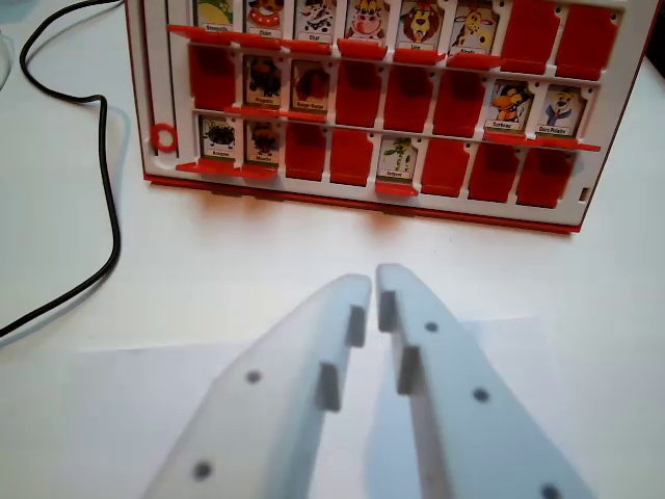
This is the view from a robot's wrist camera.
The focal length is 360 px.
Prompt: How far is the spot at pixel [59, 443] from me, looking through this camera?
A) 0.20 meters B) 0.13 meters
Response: A) 0.20 meters

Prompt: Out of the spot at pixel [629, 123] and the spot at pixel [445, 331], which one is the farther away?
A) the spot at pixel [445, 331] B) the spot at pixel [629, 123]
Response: B) the spot at pixel [629, 123]

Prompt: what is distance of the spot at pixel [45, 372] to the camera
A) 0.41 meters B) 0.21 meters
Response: B) 0.21 meters

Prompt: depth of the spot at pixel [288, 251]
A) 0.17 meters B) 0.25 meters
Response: B) 0.25 meters

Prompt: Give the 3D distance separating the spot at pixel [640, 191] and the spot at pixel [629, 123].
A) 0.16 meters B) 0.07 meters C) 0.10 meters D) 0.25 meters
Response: B) 0.07 meters

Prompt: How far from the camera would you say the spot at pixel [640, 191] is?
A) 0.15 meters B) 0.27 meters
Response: B) 0.27 meters

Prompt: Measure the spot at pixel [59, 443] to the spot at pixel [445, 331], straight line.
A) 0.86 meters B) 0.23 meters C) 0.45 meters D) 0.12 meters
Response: B) 0.23 meters

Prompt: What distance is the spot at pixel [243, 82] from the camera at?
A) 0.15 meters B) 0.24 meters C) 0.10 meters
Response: B) 0.24 meters

